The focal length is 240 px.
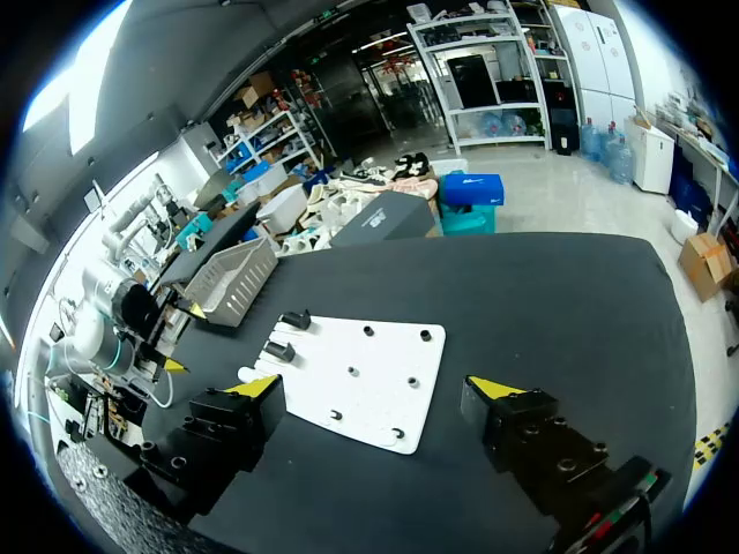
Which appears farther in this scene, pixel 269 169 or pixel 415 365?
pixel 269 169

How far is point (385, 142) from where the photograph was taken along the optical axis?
390.4cm

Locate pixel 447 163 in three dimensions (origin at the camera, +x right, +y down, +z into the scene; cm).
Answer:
(51.2, -89.1, 149.4)

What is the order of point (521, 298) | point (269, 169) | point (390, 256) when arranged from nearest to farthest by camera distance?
point (521, 298) < point (390, 256) < point (269, 169)

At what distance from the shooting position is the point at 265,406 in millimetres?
84

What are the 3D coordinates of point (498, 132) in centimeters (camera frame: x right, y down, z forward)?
(147.2, -188.1, 217.7)

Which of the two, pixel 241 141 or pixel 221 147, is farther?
pixel 221 147

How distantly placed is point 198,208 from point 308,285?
4487mm

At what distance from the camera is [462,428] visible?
0.208 meters

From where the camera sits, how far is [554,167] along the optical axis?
1.684 meters

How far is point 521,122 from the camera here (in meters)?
1.935

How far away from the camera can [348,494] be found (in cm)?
19.7

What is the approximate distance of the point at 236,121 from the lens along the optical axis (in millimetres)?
2811

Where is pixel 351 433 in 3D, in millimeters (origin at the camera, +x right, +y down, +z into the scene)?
(-26, 164, 243)

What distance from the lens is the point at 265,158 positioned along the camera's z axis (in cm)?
332.7

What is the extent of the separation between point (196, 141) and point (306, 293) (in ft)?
18.205

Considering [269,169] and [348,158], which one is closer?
[269,169]

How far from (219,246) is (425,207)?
3.793 ft

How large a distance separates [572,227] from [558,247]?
1423mm

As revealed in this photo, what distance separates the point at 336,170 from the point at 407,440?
3833 mm

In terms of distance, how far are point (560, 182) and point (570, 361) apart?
219.2 cm

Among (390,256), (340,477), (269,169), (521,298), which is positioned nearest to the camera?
(340,477)

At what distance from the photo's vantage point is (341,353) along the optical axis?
325 mm
